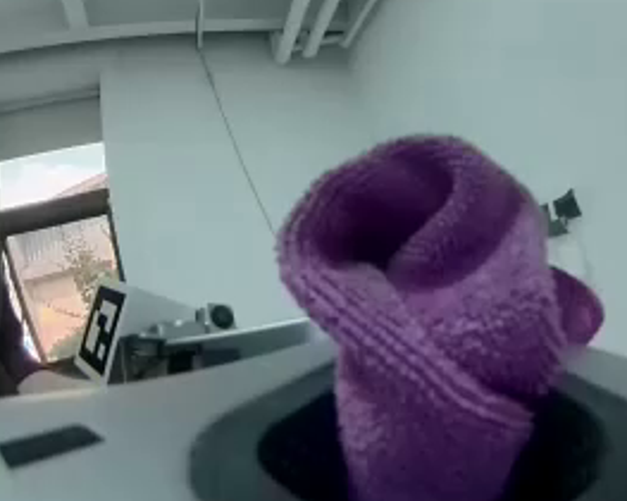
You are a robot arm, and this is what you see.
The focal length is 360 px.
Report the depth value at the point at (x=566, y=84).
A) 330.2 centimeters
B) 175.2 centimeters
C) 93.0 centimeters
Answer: C) 93.0 centimeters
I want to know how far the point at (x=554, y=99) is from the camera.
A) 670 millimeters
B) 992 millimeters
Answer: B) 992 millimeters
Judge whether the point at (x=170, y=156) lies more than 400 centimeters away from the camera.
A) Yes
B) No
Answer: B) No
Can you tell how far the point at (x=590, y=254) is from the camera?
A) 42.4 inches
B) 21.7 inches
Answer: A) 42.4 inches
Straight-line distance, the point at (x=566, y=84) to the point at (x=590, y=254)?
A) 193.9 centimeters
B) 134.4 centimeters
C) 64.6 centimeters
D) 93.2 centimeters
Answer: C) 64.6 centimeters
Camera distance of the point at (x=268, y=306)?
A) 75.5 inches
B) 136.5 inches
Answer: A) 75.5 inches
